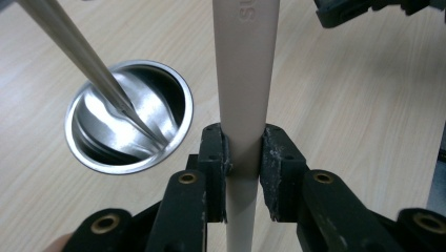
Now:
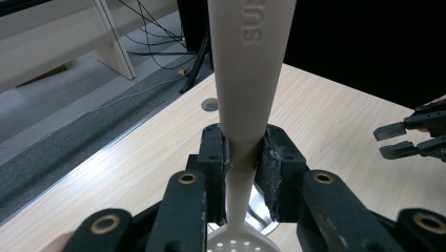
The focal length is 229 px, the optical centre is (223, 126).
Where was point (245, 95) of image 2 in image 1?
moved
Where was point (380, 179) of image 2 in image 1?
[322, 63]
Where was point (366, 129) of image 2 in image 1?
[309, 2]
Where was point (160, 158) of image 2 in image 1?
[6, 75]
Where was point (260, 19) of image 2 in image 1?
moved
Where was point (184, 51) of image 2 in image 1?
out of view
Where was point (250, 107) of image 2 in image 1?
moved
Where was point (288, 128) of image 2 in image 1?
[203, 11]
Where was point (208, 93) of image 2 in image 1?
out of view
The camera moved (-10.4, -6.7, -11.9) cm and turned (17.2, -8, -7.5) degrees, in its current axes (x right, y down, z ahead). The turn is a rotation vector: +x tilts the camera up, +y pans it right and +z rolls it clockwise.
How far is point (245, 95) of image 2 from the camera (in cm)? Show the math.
In image 1: it moved, so can't triangulate
Estimated depth: about 7.6 cm
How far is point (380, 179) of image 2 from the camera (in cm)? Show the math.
In image 1: (322, 63)
Lens distortion: small
Corrected for the turn = (322, 63) rotated by (-17.2, 8, 7.5) degrees = (362, 147)
Disparity in y = 147 - 179 = -32 px
Pixels from centre = 147 - 126 = 21 px
Depth = (focal length * move down - pixels from centre * move ahead) / disparity = (229 * (-6.7) - 21 * (-11.9)) / (-32) = (-1534.3 - (-249.9)) / (-32) = -1284.4 / (-32) = 40.1 cm
